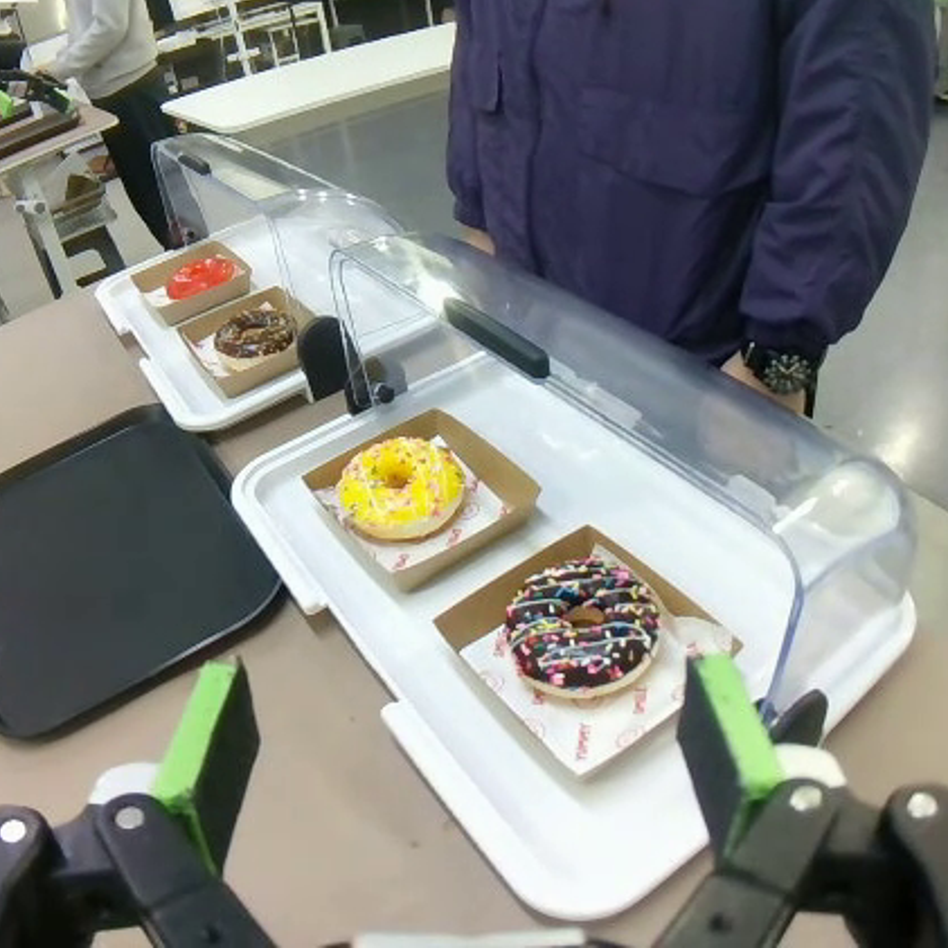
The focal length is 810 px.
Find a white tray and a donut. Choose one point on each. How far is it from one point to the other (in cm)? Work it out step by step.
White tray: pixel (582, 847), depth ≈ 38.3 cm
Donut: pixel (582, 622), depth ≈ 46.0 cm
Difference in the image plane ≈ 10.7 cm
Depth difference = 46.0 - 38.3 = 7.7 cm
Straight-line distance = sqrt(difference in the image plane^2 + depth difference^2) = sqrt(10.7^2 + 7.7^2) = 13.2 cm
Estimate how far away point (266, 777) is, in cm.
45.1
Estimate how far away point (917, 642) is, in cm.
44.0
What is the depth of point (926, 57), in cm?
46.2
